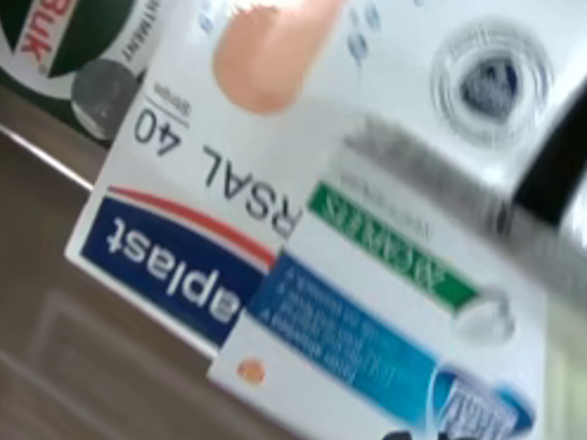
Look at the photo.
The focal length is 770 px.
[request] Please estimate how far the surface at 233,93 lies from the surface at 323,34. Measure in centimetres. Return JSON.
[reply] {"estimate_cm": 2}
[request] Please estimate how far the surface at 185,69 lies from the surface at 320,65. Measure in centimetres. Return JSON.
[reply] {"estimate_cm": 3}
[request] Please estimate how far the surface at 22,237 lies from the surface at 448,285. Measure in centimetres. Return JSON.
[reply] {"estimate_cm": 14}
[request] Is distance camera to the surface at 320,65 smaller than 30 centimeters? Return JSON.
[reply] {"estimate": true}
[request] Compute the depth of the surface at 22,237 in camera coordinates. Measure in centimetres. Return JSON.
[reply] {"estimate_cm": 24}
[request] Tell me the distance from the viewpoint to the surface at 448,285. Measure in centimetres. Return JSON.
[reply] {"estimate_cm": 14}
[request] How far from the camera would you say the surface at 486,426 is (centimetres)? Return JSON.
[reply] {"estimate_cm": 14}
